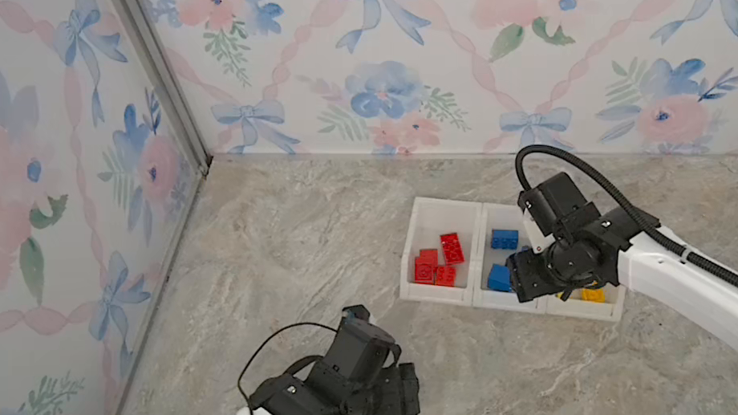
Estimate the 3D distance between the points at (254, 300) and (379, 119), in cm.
42.5
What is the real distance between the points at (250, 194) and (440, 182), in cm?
37.4
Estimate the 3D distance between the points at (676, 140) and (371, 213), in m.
0.65
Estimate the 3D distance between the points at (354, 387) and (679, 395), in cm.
54.1
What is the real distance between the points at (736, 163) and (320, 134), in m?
0.86
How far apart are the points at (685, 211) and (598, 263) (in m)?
0.59
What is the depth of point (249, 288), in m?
1.04
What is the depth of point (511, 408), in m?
0.90
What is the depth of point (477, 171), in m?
1.22
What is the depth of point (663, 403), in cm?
91.1
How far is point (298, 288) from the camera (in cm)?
103.5
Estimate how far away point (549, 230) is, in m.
0.72
